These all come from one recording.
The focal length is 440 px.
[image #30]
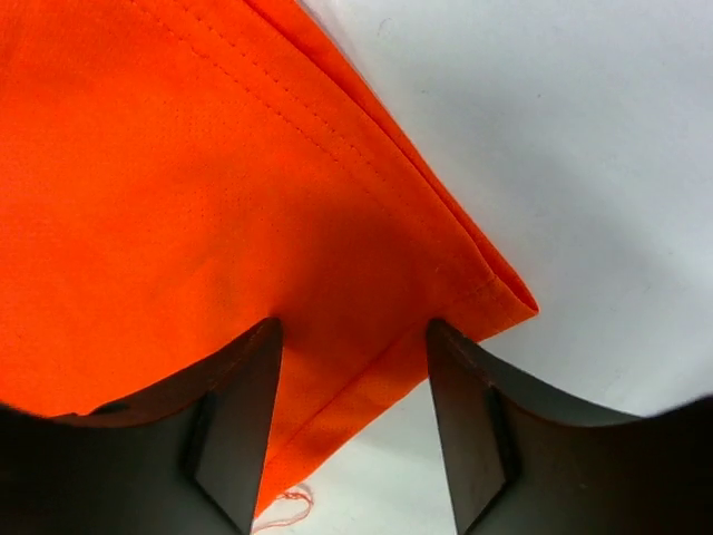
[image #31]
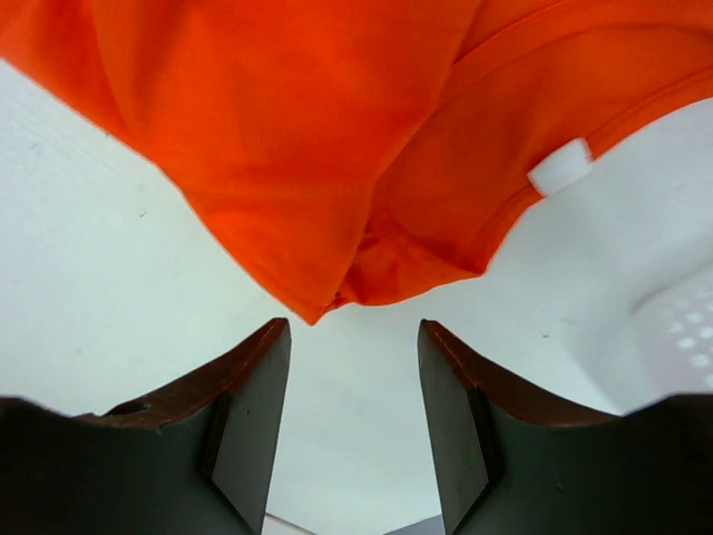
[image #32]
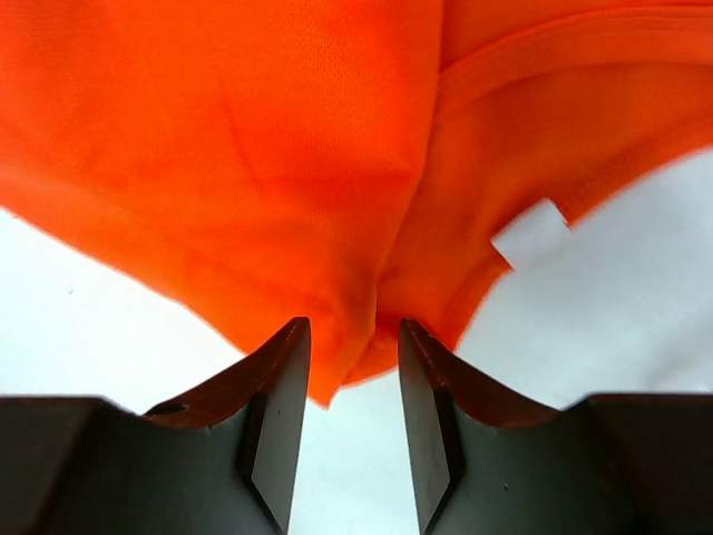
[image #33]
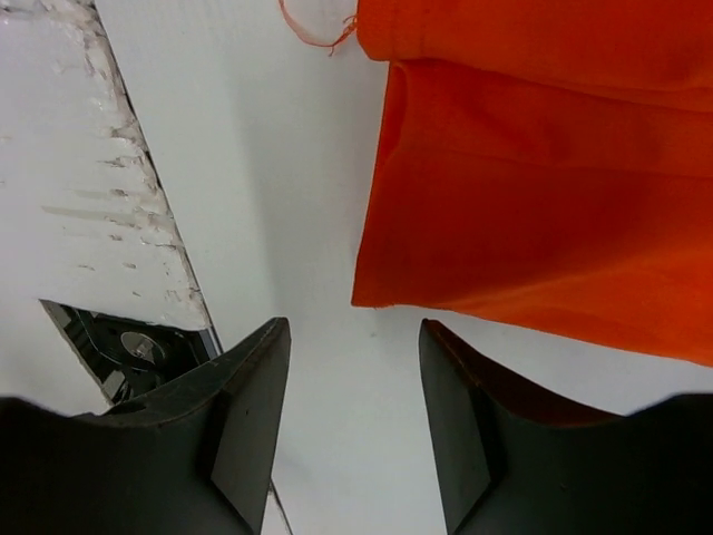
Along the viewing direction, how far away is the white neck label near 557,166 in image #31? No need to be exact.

21 cm

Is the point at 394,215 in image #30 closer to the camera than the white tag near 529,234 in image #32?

yes

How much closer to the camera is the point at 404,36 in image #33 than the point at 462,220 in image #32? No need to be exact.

6 cm

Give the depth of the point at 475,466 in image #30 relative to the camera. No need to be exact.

9 cm

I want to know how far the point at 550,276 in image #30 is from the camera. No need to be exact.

14 cm

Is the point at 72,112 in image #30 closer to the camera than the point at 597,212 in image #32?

yes

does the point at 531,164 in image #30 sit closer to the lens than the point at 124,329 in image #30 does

yes

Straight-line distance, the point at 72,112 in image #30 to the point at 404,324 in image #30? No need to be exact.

12 cm

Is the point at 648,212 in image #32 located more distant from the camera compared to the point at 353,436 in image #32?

no

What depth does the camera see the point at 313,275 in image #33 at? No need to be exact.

20 cm

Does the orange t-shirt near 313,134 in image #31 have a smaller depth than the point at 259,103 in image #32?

no

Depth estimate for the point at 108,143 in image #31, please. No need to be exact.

20 cm

